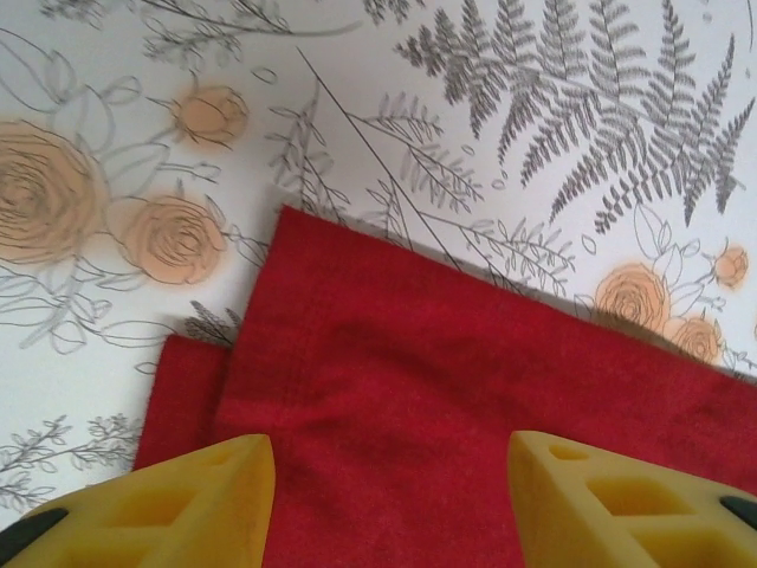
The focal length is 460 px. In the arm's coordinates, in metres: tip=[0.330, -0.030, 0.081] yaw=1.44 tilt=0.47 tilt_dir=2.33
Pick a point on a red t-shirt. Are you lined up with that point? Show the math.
Red t-shirt: at (390, 372)
Going straight down, the gripper lands at: (332, 371)
Gap right in the picture ≈ 0.019 m
Gap up in the picture ≈ -0.001 m
Picture right, in the arm's axes = (cos(yaw), sin(yaw)) = (cos(1.44), sin(1.44)) = (0.130, 0.991)
Picture up, in the arm's axes = (-sin(yaw), cos(yaw)) = (-0.991, 0.130)
Move = gap right * picture right + gap up * picture up = 0.019 * (0.130, 0.991) + (-0.001) * (-0.991, 0.130) = (0.003, 0.019) m
Target = tip + move = (0.330, -0.030) + (0.003, 0.019) = (0.333, -0.011) m
Distance to move = sqrt(0.003^2 + 0.019^2) = 0.019 m
Lined up (within 0.02 m)? 0.019 < 0.02, so yes
